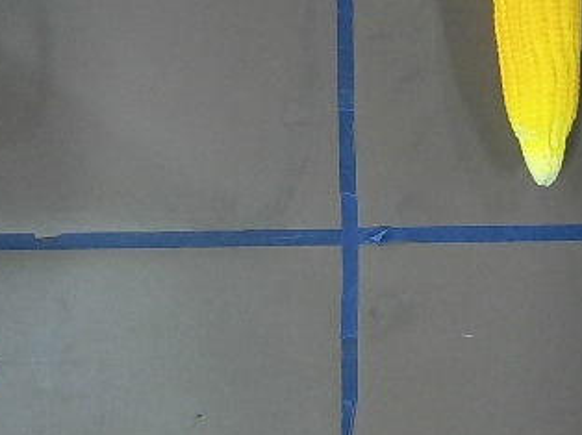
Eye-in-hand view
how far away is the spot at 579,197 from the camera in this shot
approx. 20 inches

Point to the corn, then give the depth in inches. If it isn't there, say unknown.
532,6, 18 inches

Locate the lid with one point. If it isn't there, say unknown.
unknown

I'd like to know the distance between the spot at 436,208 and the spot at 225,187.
approx. 5 inches

